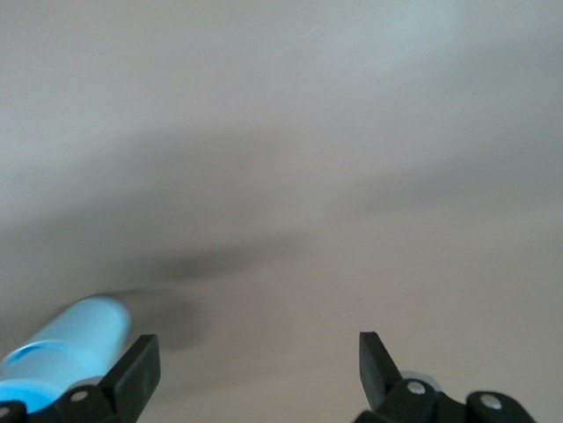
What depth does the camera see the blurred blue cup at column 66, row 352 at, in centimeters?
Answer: Around 25.7 centimeters
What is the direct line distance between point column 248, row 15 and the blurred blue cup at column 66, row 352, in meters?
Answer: Around 0.298 meters
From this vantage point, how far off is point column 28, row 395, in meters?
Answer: Around 0.214 meters
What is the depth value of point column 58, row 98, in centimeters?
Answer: Around 29.0 centimeters
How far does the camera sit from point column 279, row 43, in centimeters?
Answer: Around 27.9 centimeters
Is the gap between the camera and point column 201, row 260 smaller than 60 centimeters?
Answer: Yes
